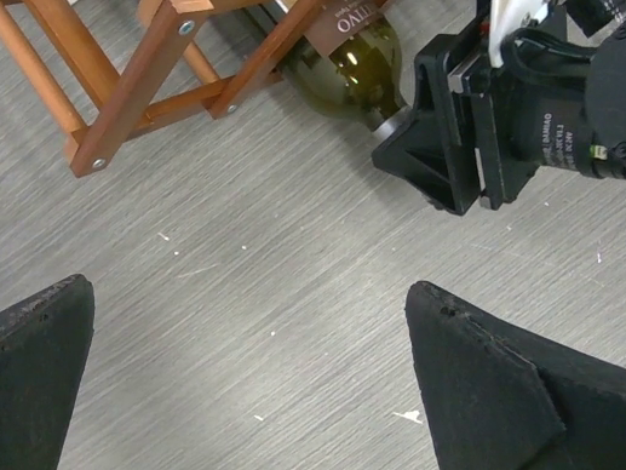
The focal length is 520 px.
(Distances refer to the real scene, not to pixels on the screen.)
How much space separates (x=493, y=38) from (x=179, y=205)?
27.2 centimetres

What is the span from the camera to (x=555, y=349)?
0.10 meters

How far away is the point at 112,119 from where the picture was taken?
230 millimetres

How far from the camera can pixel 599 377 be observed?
0.08 m

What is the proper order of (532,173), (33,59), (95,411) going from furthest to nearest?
(95,411), (532,173), (33,59)

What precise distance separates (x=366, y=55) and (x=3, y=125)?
313 millimetres

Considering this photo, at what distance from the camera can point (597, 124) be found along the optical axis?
0.17 m

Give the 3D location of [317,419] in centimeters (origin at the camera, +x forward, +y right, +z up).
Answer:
(42.5, 0.3, -14.8)

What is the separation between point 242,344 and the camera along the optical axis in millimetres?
424

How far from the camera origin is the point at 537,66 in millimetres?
244

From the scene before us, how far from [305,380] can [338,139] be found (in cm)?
19.6

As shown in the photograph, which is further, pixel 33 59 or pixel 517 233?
pixel 517 233

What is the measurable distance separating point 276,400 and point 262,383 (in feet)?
0.06

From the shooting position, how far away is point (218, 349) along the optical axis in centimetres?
42.3

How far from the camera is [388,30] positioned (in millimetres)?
324

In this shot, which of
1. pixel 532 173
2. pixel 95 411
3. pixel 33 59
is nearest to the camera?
pixel 33 59

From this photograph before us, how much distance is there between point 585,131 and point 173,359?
0.33 m

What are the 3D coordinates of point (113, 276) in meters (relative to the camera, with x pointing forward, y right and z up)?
(0.421, -0.166, -0.035)

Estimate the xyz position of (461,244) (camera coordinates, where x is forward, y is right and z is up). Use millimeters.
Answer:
(427, 116, -7)

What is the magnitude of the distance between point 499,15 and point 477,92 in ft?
0.11

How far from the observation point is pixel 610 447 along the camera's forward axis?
0.07m

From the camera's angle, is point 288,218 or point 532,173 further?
point 288,218

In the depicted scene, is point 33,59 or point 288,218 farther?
point 288,218
